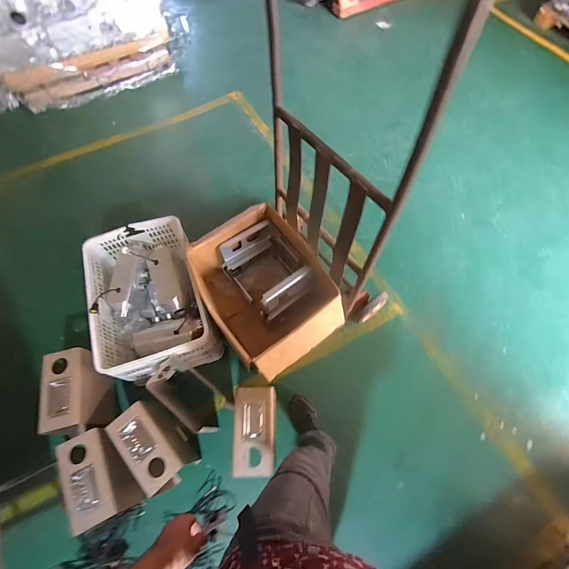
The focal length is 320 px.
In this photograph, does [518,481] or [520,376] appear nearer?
[518,481]

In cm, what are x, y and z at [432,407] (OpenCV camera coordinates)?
(64.8, 54.1, 139.8)

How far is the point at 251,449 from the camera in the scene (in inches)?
42.64

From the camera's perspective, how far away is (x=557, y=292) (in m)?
1.568

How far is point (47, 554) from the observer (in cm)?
134.4

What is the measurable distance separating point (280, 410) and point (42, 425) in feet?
2.725

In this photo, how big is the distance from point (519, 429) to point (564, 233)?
1042 millimetres

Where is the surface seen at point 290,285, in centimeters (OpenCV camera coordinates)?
(2.3, 0.4, 132.6)

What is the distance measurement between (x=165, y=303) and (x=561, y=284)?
6.227 ft

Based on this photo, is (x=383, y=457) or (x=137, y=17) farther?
(x=137, y=17)

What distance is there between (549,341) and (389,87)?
165.6cm

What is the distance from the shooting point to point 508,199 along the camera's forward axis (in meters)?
1.747

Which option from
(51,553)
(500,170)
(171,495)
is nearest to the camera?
(171,495)

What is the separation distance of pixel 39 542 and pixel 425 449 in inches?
65.47

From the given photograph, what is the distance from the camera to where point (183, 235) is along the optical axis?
1.379m

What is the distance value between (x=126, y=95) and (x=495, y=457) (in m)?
2.925

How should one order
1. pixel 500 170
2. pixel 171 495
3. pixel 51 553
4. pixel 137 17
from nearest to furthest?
pixel 171 495 < pixel 51 553 < pixel 500 170 < pixel 137 17

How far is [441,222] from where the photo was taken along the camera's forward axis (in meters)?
1.706

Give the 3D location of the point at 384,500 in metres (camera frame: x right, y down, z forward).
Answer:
(0.388, 0.840, 1.233)

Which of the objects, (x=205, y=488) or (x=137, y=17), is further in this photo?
(x=137, y=17)

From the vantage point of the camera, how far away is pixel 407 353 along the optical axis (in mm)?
1492

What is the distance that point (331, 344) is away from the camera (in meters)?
1.544

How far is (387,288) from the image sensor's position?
5.120 ft
